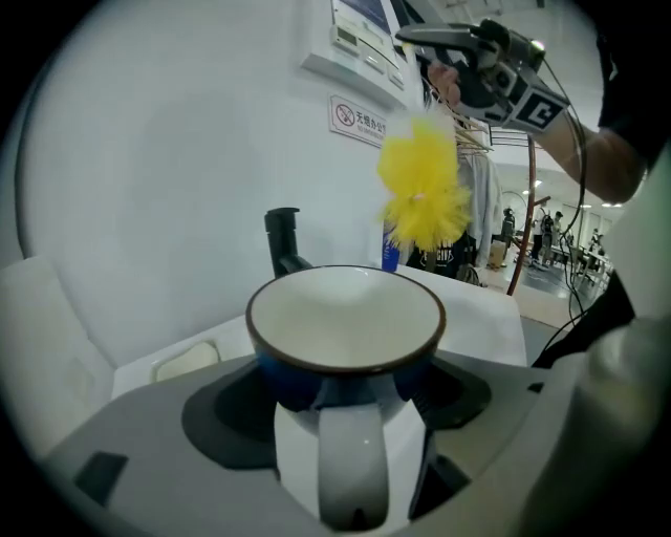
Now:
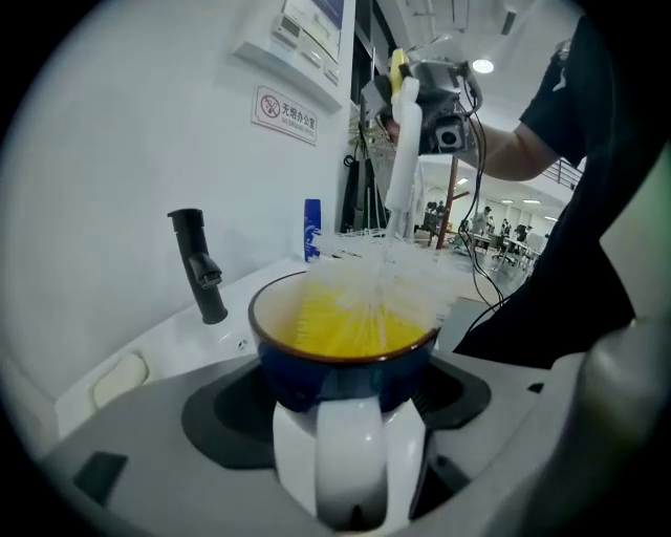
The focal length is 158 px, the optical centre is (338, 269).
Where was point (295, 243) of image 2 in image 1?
[371, 249]
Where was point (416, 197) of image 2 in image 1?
[493, 203]
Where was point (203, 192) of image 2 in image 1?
[289, 197]
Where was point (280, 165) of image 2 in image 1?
[358, 172]
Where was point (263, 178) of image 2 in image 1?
[344, 185]
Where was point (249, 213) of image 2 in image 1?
[330, 218]
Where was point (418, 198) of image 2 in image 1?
[495, 204]
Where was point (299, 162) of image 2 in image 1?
[375, 168]
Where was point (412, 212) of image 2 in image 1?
[488, 220]
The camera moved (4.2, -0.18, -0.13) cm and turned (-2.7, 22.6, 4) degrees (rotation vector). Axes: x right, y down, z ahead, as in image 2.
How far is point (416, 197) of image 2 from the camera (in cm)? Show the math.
Same point in image 1: (493, 203)
Lens distortion: too large to triangulate
Estimated depth ≈ 105.4 cm
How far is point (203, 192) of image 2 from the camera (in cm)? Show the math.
Same point in image 1: (289, 197)
Lens distortion: too large to triangulate
Estimated depth ≈ 23.0 cm
